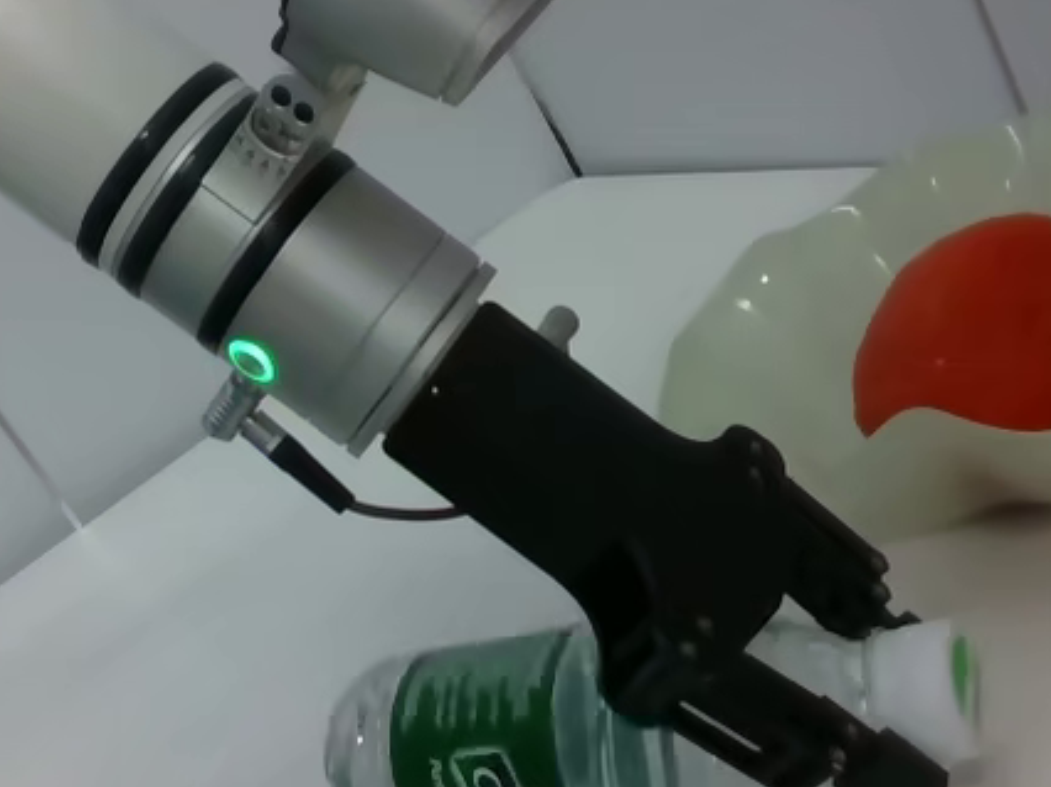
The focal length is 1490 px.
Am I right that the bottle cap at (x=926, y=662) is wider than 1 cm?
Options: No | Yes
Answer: Yes
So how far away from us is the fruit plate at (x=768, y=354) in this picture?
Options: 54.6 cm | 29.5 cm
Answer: 54.6 cm
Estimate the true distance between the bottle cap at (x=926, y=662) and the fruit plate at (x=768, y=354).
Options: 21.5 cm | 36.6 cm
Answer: 21.5 cm
